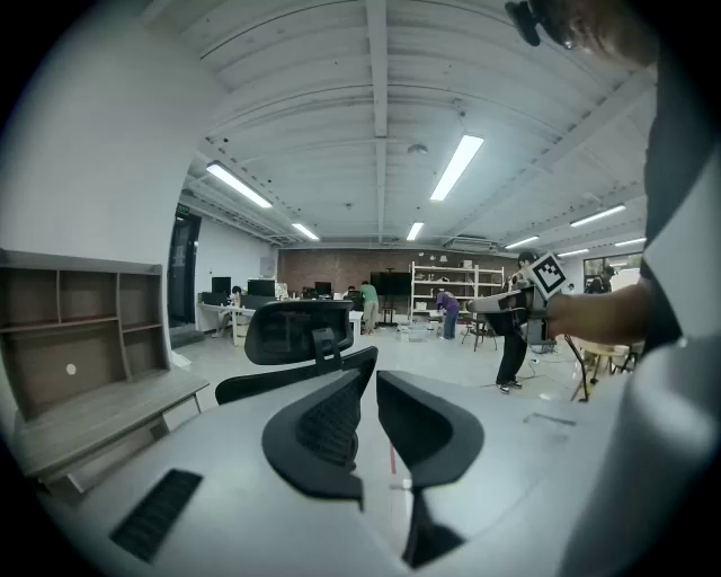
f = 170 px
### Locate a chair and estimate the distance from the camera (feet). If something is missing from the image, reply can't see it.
(299, 333), 1.5 feet

